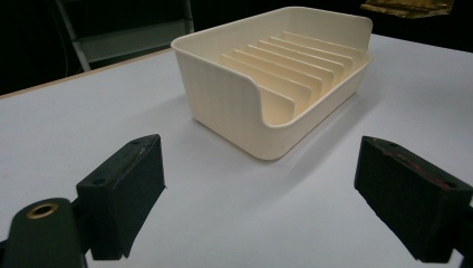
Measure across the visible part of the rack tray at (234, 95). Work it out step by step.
Physical size ≈ 24.0 cm
Edges: (191, 108), (370, 57)
Size in the image = √((370 − 191)² + (108 − 57)²) = 186 px
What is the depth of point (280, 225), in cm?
19.0
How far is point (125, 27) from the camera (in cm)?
150.0
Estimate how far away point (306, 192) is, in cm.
21.4
